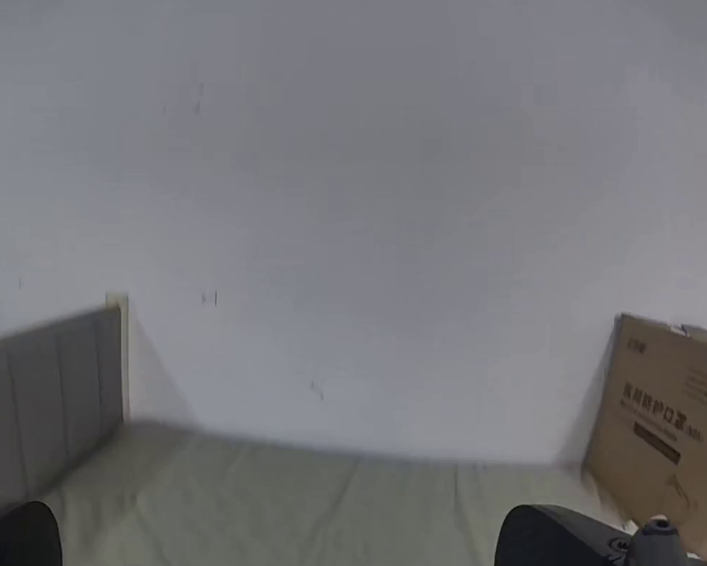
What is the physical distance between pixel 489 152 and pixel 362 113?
14.67 inches

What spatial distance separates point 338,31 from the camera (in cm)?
105.0

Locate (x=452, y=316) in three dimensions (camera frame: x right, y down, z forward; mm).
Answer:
(281, 90, 1131)

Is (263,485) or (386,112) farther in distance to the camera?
(386,112)

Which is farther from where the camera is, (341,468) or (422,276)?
(422,276)

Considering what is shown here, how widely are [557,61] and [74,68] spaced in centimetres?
155.4

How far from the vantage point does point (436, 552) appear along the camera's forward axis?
2.298 feet

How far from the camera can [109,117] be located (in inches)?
41.00

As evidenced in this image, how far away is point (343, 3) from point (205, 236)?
811 mm

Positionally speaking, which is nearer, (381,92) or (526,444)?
(381,92)

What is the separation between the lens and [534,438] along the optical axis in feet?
3.842

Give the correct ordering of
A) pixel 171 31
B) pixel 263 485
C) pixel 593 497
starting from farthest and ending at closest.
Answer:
pixel 171 31, pixel 593 497, pixel 263 485

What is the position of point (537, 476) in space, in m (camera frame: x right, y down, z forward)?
(0.570, 0.556, 1.060)

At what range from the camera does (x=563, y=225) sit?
3.677 feet

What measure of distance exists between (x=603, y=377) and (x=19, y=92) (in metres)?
2.220

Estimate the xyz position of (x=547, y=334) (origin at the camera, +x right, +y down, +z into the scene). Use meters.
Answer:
(0.588, 0.144, 1.146)

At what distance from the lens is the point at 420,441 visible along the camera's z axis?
3.789 feet

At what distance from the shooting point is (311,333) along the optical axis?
1121 mm

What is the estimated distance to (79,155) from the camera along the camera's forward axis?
41.11 inches

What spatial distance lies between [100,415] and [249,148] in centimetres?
85.1

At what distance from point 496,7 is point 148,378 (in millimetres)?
1593

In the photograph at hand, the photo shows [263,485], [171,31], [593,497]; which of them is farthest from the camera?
[171,31]

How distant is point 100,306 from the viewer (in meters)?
0.984
